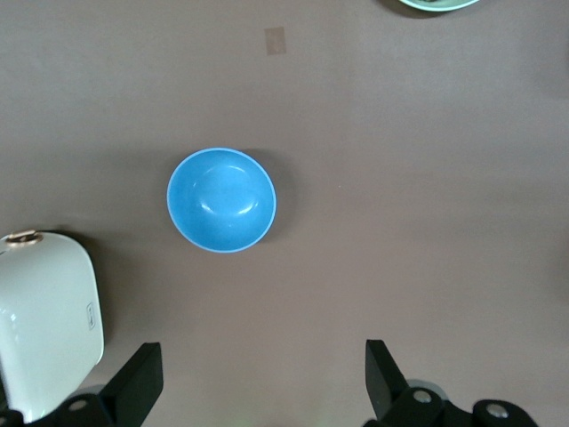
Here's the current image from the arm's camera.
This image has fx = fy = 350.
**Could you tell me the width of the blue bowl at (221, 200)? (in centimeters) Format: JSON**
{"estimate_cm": 13.7}

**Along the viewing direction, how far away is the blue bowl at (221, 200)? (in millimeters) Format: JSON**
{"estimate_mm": 474}

